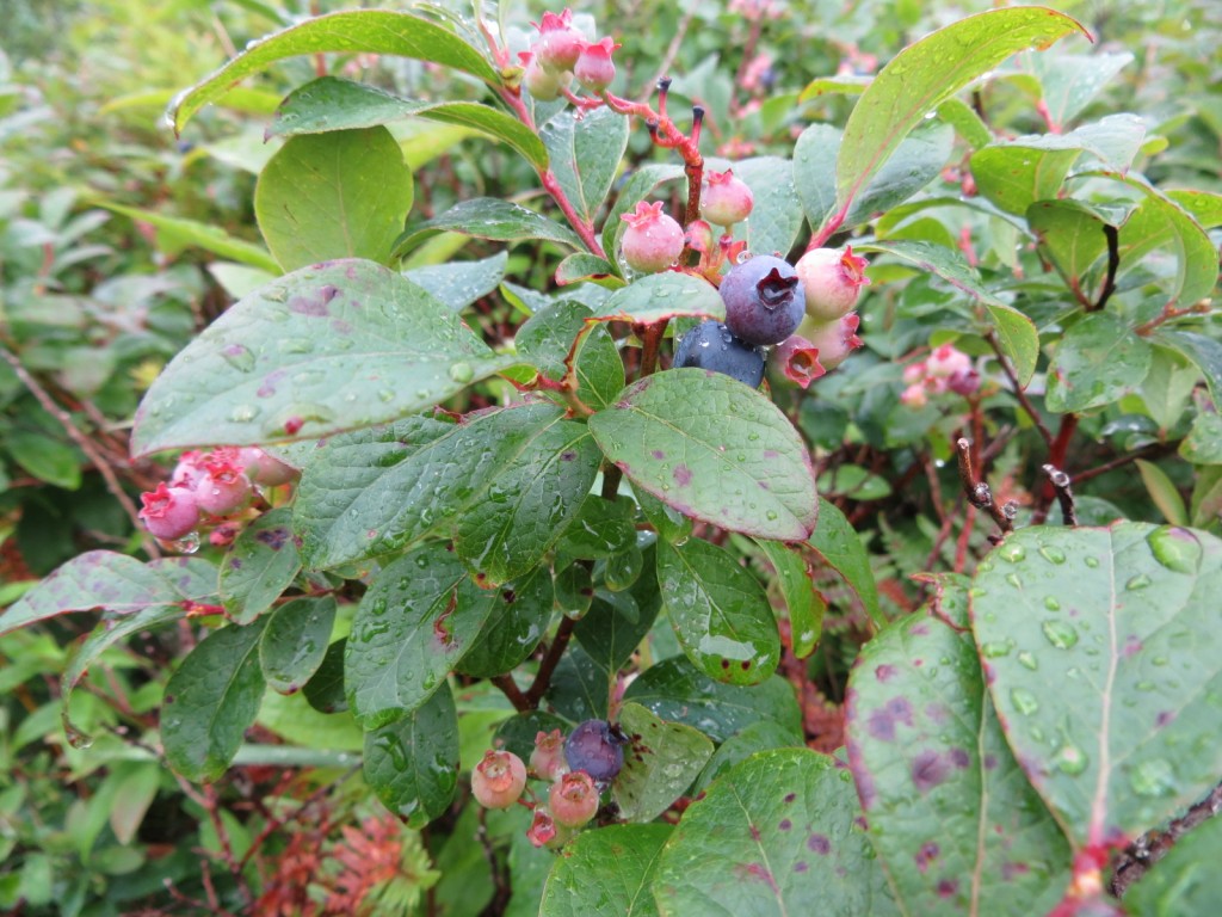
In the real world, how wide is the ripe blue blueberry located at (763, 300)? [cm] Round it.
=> around 1 cm
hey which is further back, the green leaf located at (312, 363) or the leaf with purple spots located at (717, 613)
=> the leaf with purple spots
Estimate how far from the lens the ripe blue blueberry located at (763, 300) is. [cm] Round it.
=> around 11 cm
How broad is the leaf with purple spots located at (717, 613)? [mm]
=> around 13 mm
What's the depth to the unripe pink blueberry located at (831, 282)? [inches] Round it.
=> around 5 in
